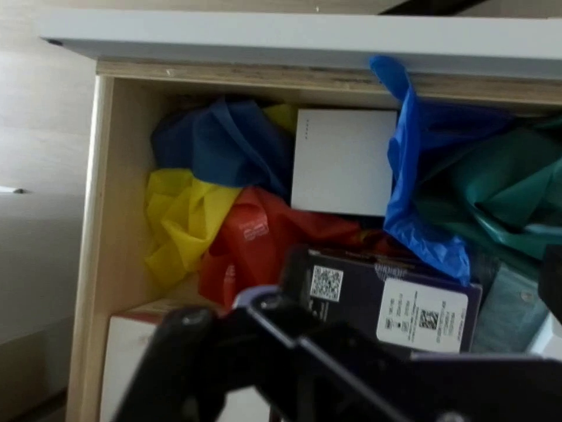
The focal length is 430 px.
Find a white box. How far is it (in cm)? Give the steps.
Pixel: (343, 161)
Opposite edges: (339, 214), (347, 109)
Span in the image = sqrt((347 - 339)**2 + (214 - 109)**2) = 105 px
Real span ~ 7.4 cm
Depth = focal length * real span / span in the image = 430 * 7.4 / 105 = 30.3 cm
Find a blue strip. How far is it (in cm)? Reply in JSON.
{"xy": [404, 153], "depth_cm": 25.3}
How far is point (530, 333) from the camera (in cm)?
26.4
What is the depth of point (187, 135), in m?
0.32
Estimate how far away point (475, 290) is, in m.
0.25
